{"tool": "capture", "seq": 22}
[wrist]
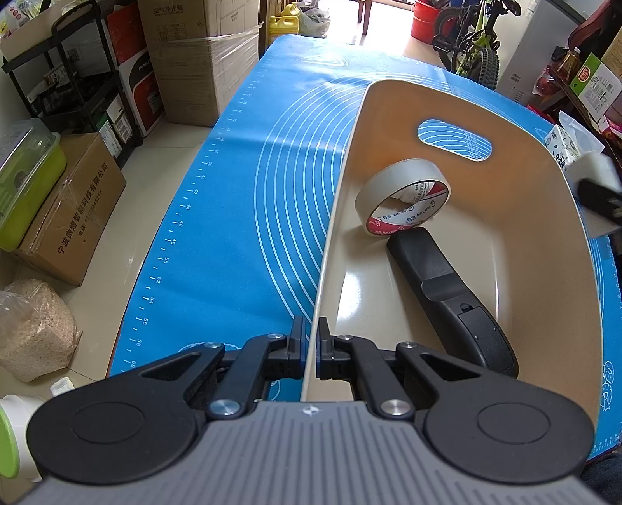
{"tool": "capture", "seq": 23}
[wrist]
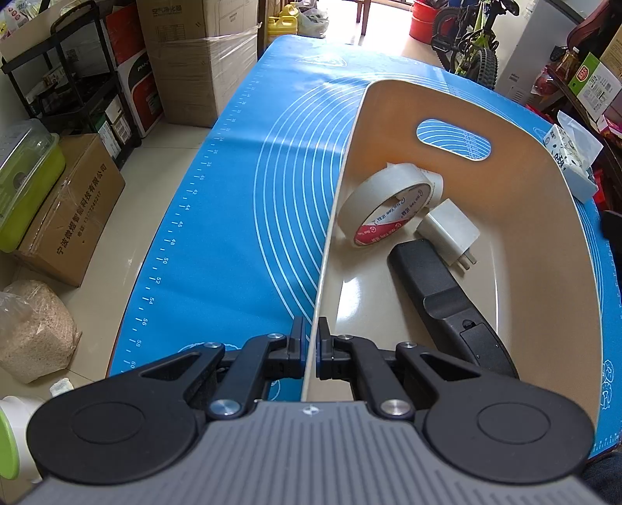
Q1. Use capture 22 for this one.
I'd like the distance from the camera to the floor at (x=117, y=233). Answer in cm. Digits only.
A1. 72.2

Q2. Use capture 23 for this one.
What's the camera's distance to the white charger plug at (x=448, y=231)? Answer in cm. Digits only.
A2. 24.7

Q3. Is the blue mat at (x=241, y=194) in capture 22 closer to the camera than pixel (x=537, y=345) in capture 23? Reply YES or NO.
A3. NO

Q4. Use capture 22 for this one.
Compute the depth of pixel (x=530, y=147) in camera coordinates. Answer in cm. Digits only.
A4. 20.8

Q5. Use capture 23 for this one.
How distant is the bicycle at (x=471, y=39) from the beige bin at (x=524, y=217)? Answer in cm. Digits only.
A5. 91.9

